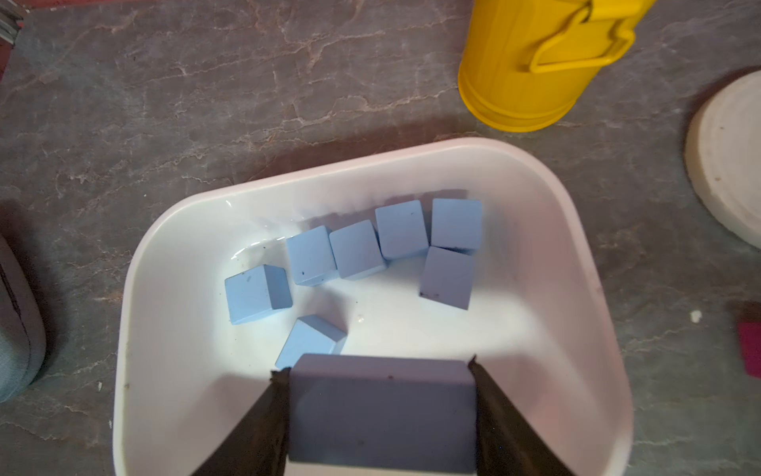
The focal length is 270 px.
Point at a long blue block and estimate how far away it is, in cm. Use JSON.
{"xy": [379, 412], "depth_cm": 8.2}
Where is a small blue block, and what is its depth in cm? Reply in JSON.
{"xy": [257, 291], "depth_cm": 17.5}
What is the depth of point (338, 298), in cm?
19.6
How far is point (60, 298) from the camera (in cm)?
23.4
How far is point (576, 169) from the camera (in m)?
0.193
